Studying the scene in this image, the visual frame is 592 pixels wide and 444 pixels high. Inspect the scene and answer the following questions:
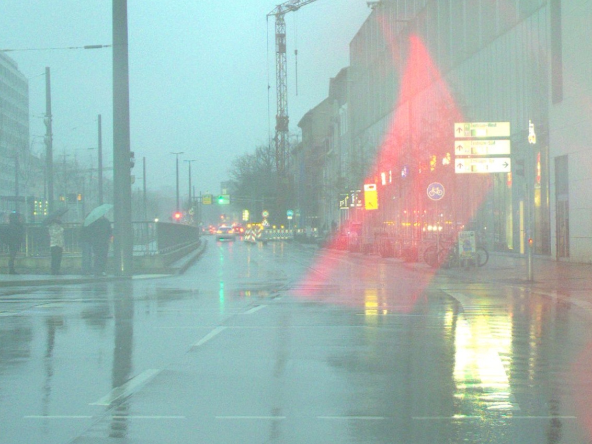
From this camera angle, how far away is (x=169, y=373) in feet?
53.9

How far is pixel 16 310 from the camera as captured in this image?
39.7m

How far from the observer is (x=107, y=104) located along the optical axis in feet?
131

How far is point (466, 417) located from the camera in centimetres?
5654

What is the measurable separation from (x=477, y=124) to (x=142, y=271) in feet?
49.9

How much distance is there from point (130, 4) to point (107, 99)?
21.4 feet

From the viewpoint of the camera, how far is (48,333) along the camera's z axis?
39705mm

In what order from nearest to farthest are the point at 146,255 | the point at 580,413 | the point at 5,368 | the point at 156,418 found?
the point at 156,418
the point at 5,368
the point at 146,255
the point at 580,413

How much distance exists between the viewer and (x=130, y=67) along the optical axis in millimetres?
45843

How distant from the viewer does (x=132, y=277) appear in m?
42.8

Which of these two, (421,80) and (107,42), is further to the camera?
(421,80)

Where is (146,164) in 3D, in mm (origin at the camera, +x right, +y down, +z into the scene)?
(-3796, -1439, 45657)

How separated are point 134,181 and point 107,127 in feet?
19.3

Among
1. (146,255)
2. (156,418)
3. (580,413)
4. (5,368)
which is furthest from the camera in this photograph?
(580,413)

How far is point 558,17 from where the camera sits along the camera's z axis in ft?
184

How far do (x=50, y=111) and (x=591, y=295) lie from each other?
22726 mm

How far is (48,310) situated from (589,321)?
72.9 ft

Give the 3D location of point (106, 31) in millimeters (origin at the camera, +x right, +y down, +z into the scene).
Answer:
(-4166, -4183, 39674)

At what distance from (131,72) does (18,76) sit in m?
6.68

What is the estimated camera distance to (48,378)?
130 feet

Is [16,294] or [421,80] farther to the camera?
[421,80]

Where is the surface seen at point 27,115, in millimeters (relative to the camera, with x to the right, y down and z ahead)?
(-5897, -2317, 39568)

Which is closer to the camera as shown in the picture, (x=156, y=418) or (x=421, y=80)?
(x=156, y=418)
